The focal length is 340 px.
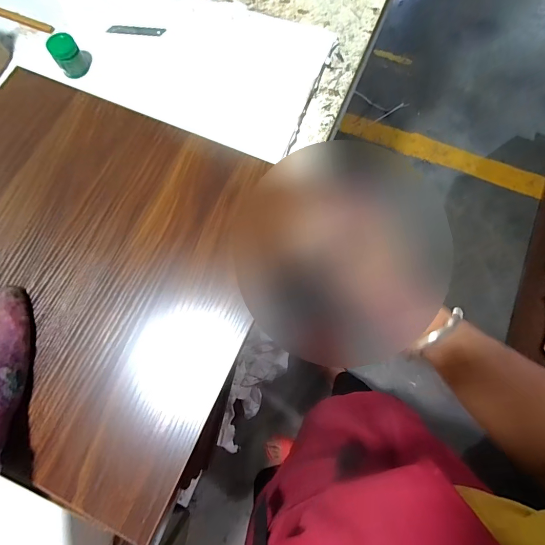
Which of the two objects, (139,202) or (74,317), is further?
(139,202)

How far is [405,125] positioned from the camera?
1634 millimetres

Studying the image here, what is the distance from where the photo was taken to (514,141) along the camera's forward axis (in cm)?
160.4

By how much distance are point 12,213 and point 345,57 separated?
1.676ft

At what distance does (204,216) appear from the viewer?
33.4cm

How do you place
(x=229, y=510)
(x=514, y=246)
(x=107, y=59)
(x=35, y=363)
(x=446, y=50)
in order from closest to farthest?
(x=35, y=363) < (x=107, y=59) < (x=229, y=510) < (x=514, y=246) < (x=446, y=50)

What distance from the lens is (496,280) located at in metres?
1.37

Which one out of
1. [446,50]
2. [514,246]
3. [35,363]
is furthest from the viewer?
[446,50]

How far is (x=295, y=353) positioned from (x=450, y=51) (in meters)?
1.79

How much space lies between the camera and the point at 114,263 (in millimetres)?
323

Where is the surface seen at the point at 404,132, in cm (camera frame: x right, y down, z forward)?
(60.7, -64.5, 156.0)

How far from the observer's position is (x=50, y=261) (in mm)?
324

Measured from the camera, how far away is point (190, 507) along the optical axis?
4.021 feet

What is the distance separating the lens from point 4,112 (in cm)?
37.7

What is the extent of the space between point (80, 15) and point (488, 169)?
63.15 inches

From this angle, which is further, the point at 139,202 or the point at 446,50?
the point at 446,50

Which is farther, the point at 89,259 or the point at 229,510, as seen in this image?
the point at 229,510

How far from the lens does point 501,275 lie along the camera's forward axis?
137.3cm

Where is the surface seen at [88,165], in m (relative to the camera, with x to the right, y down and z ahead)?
(-0.190, -0.110, 0.349)

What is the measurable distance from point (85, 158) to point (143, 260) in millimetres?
132

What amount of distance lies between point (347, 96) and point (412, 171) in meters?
1.09

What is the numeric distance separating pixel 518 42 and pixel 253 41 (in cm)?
198.8

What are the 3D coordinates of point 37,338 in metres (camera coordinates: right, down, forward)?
(-0.212, 0.060, 0.306)
